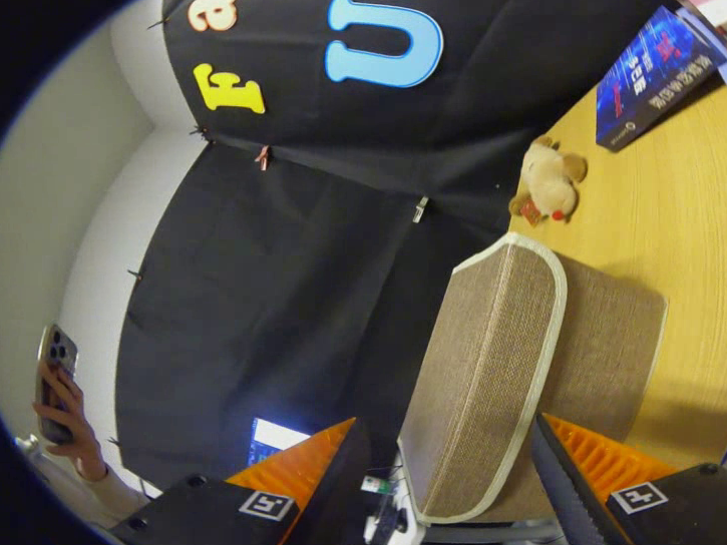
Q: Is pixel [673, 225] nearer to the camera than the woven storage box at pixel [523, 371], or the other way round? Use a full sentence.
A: Comparing the woven storage box at pixel [523, 371] and pixel [673, 225], the smaller distance from the camera belongs to the woven storage box at pixel [523, 371].
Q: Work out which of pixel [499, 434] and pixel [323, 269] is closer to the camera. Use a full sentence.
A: Between pixel [499, 434] and pixel [323, 269], the one more in the foreground is pixel [499, 434].
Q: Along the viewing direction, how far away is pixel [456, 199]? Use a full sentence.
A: The camera is separated from pixel [456, 199] by 113.3 centimeters.
